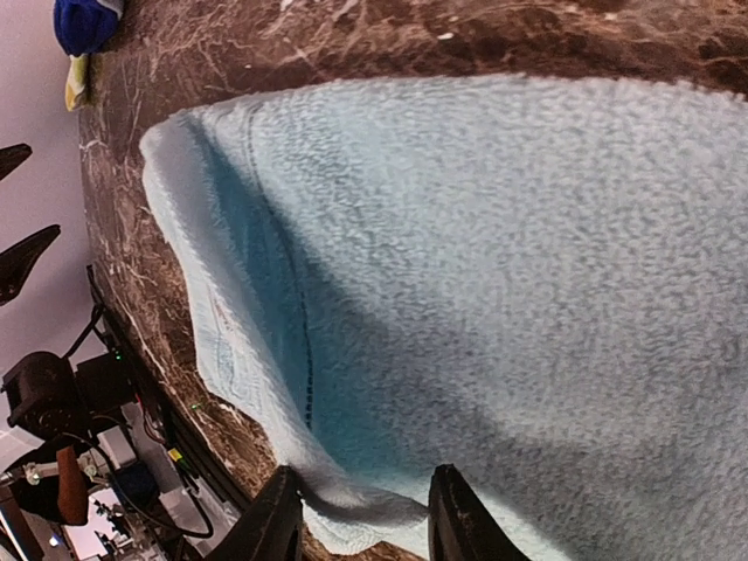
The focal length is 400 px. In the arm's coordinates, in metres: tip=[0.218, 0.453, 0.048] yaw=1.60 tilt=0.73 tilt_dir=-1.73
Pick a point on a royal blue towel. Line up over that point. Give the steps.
Royal blue towel: pixel (87, 23)
Going straight down, the gripper lands at: (364, 484)
Offset right in the image ~ -0.299 m
Offset up in the image ~ 0.206 m
Image right, in the arm's axes = (cos(yaw), sin(yaw)) = (cos(1.60), sin(1.60)) = (-0.029, 1.000)
Image up, in the arm's axes = (-sin(yaw), cos(yaw)) = (-1.000, -0.029)
Move = offset right * image right + offset up * image up = -0.299 * (-0.029, 1.000) + 0.206 * (-1.000, -0.029) = (-0.197, -0.305) m
New position = tip + move = (0.218, 0.453) + (-0.197, -0.305) = (0.021, 0.148) m
Length of the move = sqrt((-0.197)**2 + (-0.305)**2) = 0.363 m
Lined up to begin with (within 0.02 m)? 0.363 >= 0.02, so no
